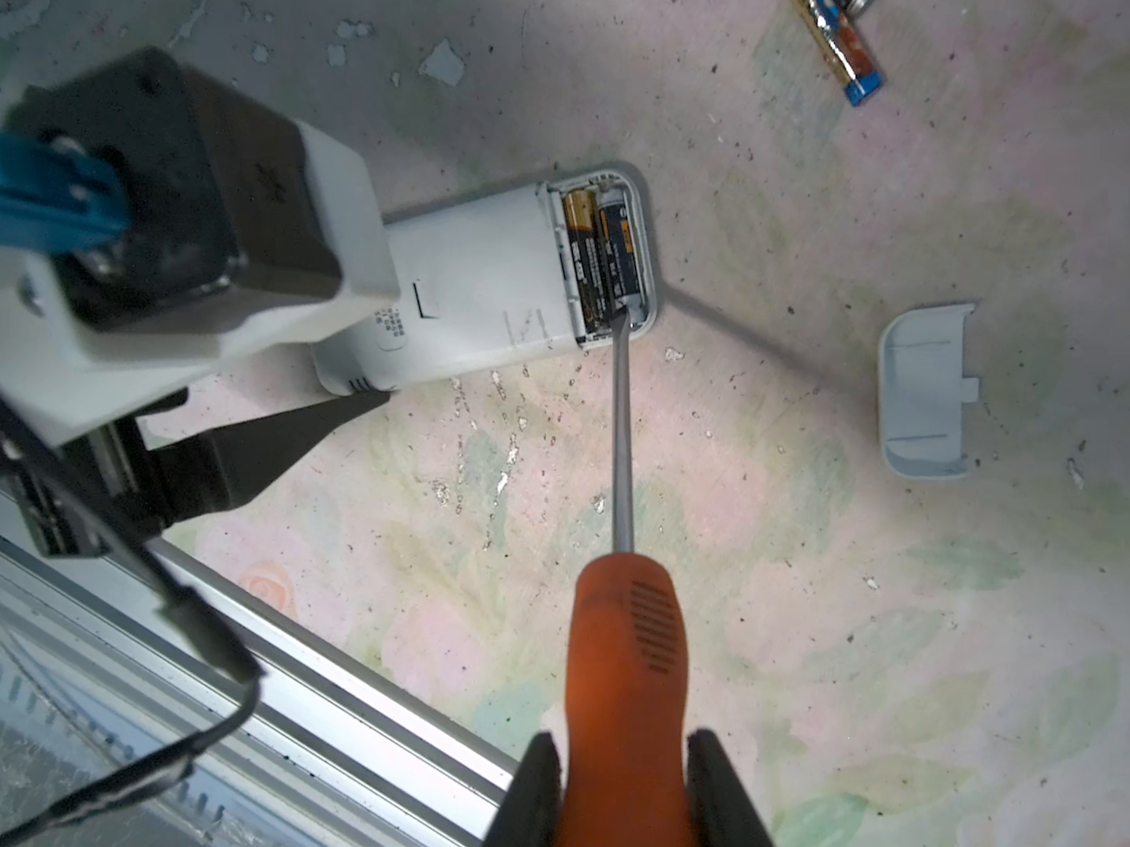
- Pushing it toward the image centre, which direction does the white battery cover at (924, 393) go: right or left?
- Left
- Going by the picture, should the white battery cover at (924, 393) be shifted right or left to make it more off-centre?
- Right
